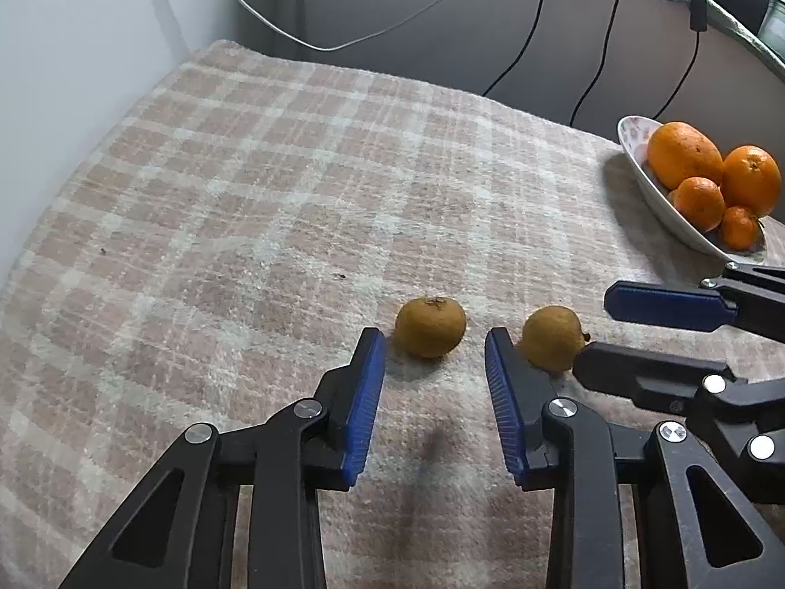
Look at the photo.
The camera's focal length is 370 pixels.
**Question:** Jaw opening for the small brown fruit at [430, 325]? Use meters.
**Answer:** Looks like 0.027 m.

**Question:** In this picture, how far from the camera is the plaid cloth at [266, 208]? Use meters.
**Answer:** It's about 0.170 m away.

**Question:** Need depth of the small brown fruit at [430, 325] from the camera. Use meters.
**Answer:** Depth: 0.135 m.

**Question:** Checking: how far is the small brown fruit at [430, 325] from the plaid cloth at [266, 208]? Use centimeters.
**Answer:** Estimated: 10.1 cm.

